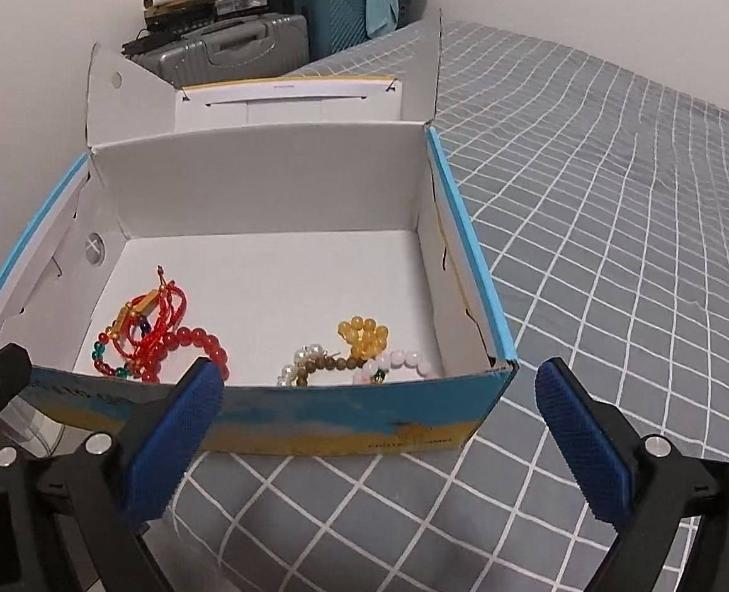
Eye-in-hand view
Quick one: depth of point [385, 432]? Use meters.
Maybe 0.210 meters.

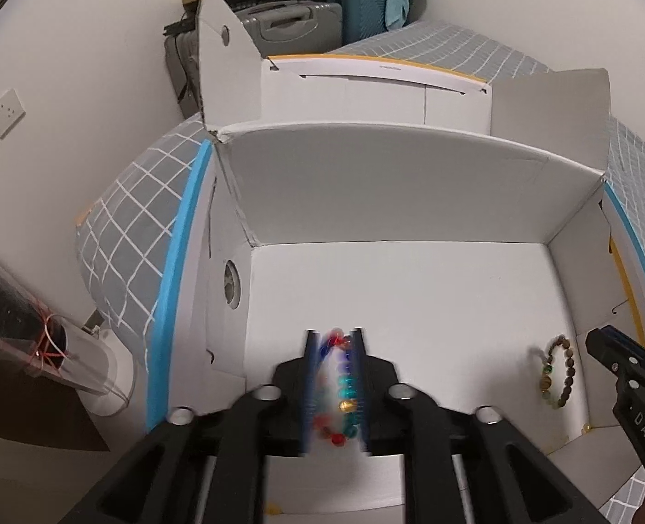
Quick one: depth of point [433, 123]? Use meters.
Maybe 0.349 meters.

